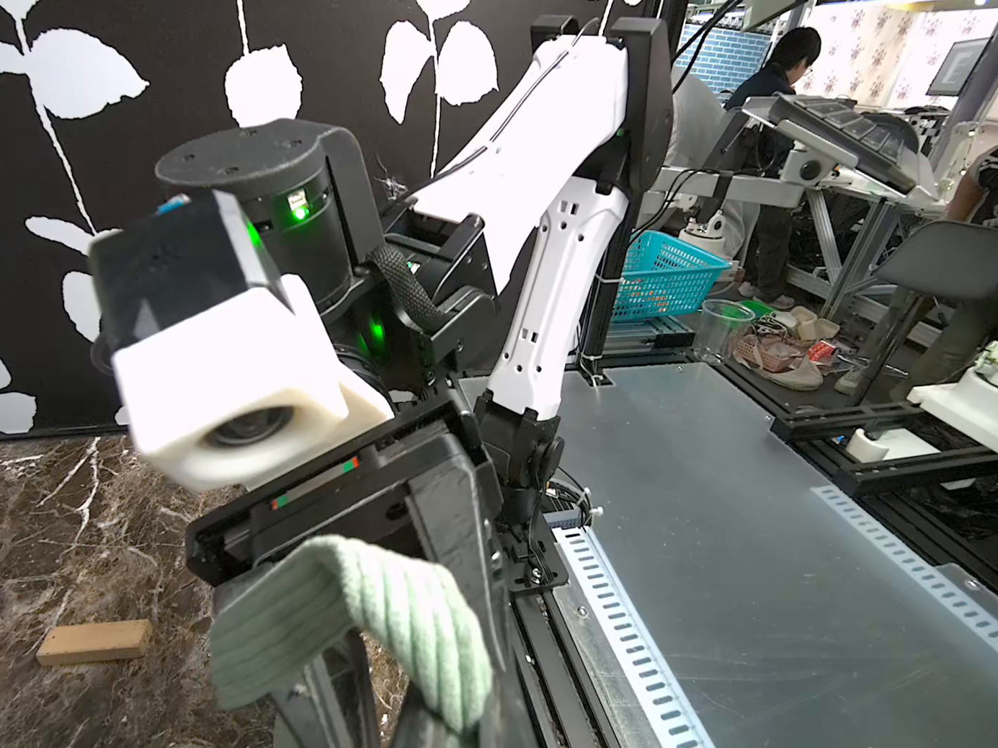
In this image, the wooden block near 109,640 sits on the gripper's left.
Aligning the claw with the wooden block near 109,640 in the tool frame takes 29.2 centimetres left and 24.5 centimetres down.
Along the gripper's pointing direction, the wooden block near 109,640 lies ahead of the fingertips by 21.7 centimetres.
